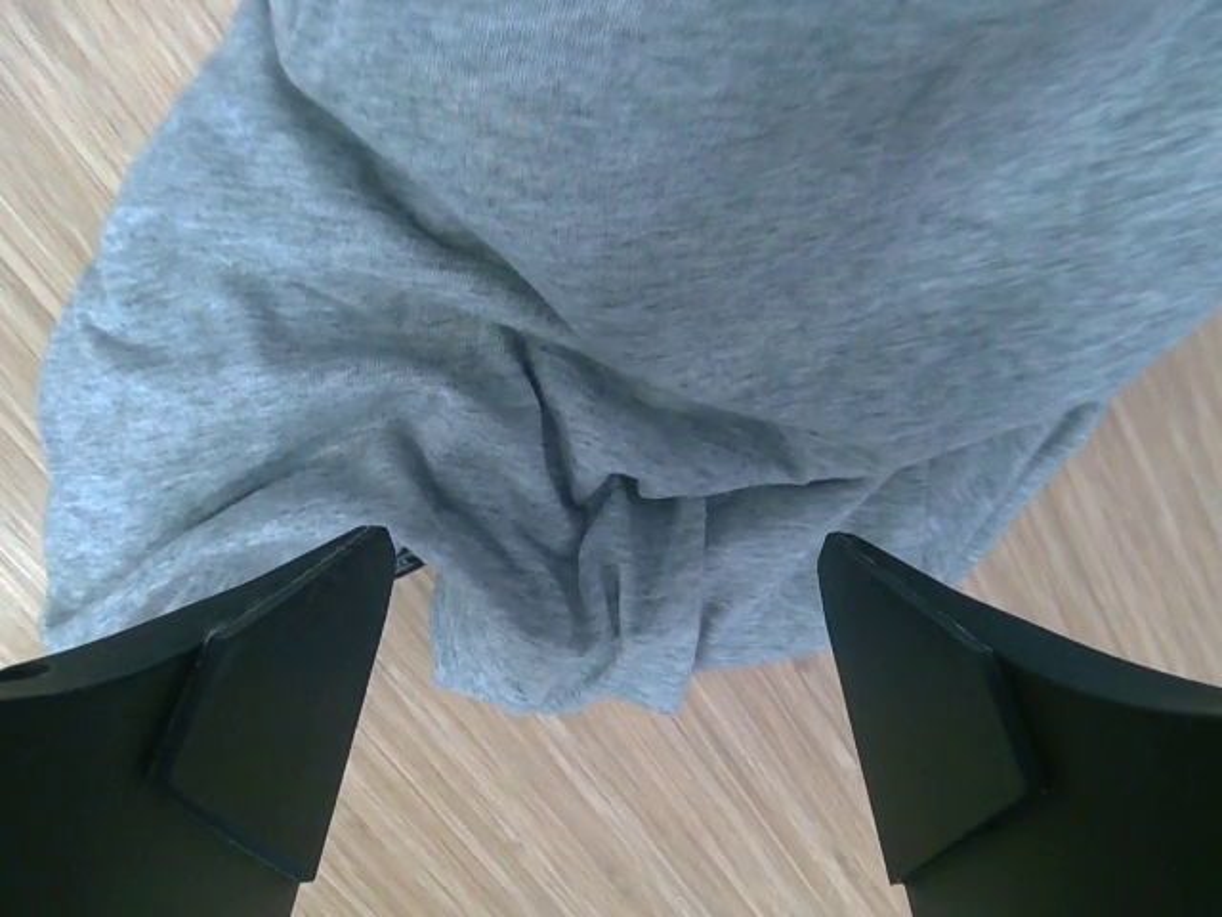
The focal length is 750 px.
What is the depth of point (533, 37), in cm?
11.0
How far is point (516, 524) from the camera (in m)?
0.18
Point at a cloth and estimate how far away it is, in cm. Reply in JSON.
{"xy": [617, 300], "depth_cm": 14.1}
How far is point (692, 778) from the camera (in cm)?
23.3
